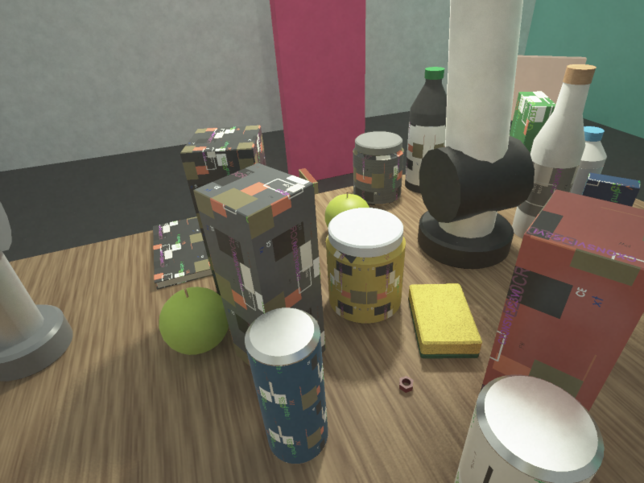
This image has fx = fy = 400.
**How far away from the viewer does the bottle at (426, 125) sit?**
About 64.7cm

**Of the two, the jar at (377, 167) and the box at (262, 246), which is closest to the camera?**
The box

**Looking at this photo, would you say the sponge at (443, 322) is nearer to the camera than the spot at pixel (346, 32)? Write 1 for yes and 0 for no.**
1

**What's the depth to the spot at pixel (316, 388)?**
About 28.9cm

